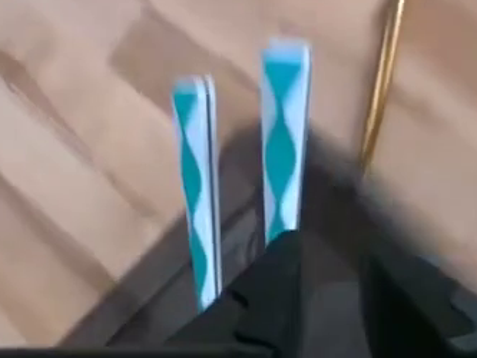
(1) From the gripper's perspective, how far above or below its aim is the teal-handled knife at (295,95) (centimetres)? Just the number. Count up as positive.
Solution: +2.8
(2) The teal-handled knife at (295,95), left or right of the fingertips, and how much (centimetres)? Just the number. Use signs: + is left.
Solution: +0.8
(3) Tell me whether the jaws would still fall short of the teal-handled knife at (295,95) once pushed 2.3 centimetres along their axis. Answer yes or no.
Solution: Yes.
